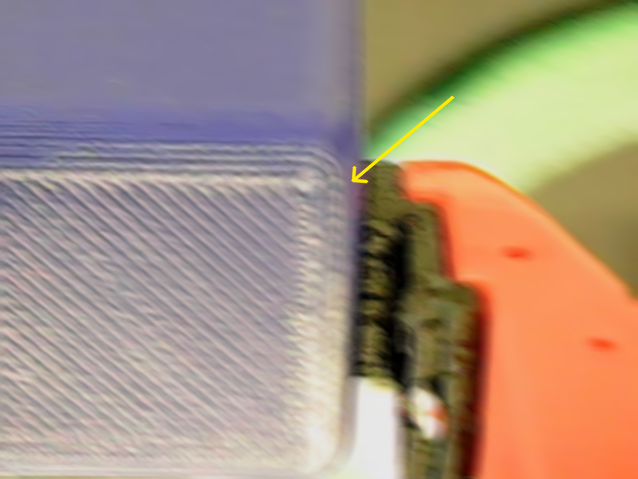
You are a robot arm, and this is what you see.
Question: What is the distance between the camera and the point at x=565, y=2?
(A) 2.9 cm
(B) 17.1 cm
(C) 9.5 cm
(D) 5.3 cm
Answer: (C) 9.5 cm

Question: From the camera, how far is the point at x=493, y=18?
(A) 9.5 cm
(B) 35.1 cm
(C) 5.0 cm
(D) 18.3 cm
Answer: (A) 9.5 cm

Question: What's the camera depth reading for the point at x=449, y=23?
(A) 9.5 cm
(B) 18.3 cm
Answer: (A) 9.5 cm

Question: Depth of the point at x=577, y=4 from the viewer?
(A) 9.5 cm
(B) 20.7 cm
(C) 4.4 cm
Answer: (A) 9.5 cm

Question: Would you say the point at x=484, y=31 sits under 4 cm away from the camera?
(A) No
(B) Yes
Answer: (A) No

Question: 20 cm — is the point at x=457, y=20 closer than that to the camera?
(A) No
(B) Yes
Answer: (B) Yes

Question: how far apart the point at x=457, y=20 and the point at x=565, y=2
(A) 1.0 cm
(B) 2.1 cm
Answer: (A) 1.0 cm

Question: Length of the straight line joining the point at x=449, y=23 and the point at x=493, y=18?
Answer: 0.4 cm

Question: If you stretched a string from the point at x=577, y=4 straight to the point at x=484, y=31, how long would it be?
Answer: 0.9 cm

